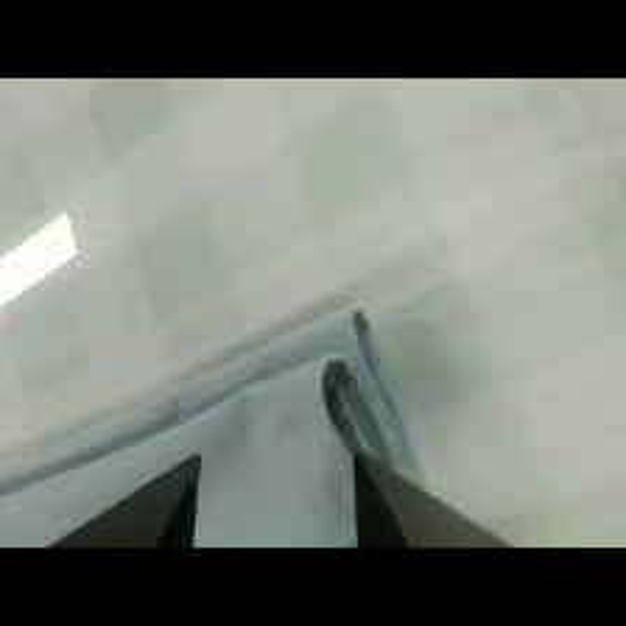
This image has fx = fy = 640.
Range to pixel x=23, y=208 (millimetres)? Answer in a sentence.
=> It's 304 millimeters away.
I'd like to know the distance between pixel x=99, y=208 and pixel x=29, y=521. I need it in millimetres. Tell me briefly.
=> Roughly 142 millimeters.
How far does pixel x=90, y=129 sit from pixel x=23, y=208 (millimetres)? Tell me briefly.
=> 50 millimeters
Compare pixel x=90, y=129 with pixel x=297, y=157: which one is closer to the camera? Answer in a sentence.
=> That would be pixel x=297, y=157.
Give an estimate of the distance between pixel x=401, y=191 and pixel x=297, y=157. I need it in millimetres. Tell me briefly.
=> Roughly 43 millimeters in a straight line.
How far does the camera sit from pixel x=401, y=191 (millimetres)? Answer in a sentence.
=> I'd estimate 217 millimeters.
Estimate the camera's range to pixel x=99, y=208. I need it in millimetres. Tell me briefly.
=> Somewhere near 283 millimeters.
